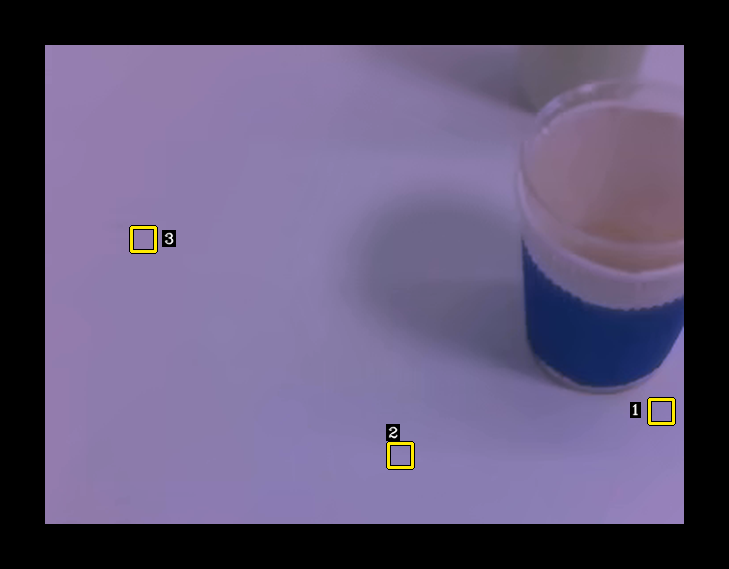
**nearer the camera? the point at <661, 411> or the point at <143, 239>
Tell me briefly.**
The point at <661, 411> is nearer.

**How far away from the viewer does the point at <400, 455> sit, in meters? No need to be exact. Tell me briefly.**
Roughly 0.39 meters.

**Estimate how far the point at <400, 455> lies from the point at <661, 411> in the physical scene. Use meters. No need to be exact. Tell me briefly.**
Around 0.10 meters, point to point.

